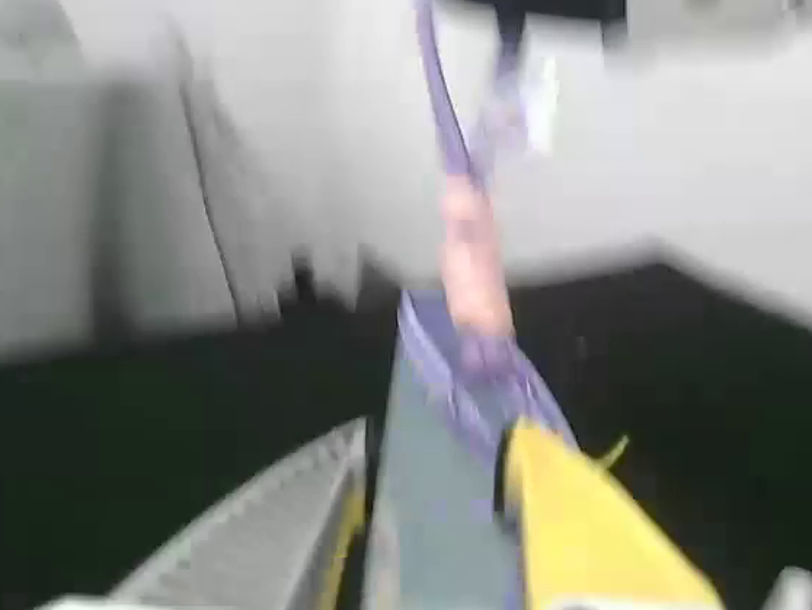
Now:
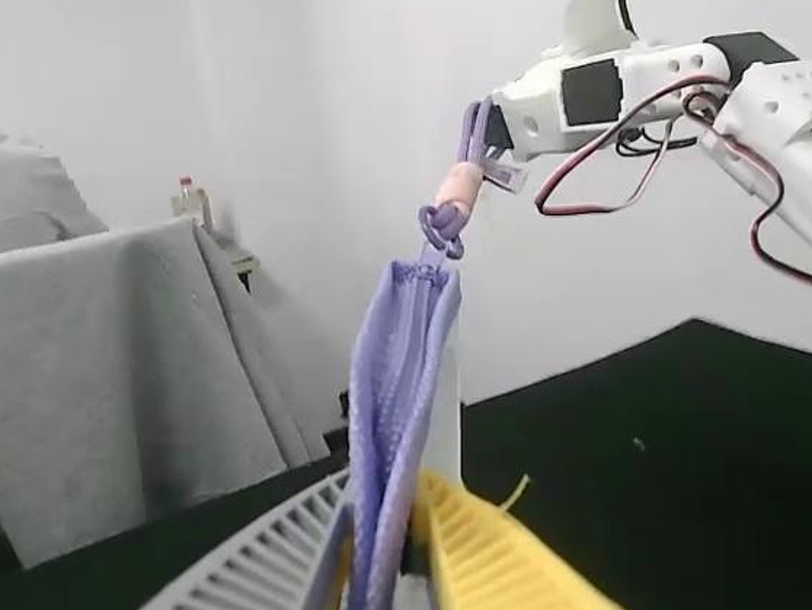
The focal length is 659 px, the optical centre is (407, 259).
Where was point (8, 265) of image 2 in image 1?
out of view
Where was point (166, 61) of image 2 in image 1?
out of view
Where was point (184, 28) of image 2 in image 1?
out of view
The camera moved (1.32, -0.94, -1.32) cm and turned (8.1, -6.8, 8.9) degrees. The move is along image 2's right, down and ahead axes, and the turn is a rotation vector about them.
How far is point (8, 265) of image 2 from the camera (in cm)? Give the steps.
Same point in image 1: out of view, so can't triangulate
Depth ~ 68.0 cm
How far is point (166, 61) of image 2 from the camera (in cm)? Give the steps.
Same point in image 1: out of view, so can't triangulate
Depth ~ 188.0 cm
